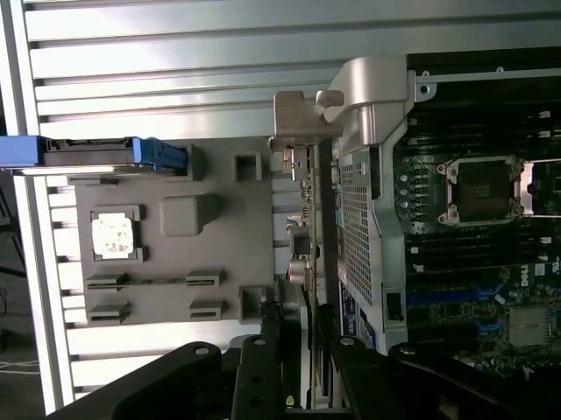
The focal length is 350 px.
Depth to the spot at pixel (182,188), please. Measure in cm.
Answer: 38.6 cm.
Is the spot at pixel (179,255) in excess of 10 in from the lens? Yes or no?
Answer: Yes.
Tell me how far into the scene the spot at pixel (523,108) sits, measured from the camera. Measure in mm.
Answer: 369 mm.
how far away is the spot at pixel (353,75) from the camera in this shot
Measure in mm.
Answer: 226 mm.
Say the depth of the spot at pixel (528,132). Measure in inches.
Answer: 14.7 in.
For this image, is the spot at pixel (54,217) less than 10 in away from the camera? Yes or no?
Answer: No.
